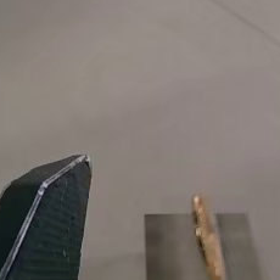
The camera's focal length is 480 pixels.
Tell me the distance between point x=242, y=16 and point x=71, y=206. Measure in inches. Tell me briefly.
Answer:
7.6 in
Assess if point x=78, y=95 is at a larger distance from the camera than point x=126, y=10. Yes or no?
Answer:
No
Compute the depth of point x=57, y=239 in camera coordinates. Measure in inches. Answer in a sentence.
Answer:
I'd estimate 3.2 in.
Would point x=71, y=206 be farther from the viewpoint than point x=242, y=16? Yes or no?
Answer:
No
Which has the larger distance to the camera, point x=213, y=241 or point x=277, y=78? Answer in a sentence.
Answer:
I'd go with point x=277, y=78.
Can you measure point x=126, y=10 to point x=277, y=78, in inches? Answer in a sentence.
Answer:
The distance is about 3.5 in.
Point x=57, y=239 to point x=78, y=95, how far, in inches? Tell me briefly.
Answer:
About 5.0 in.
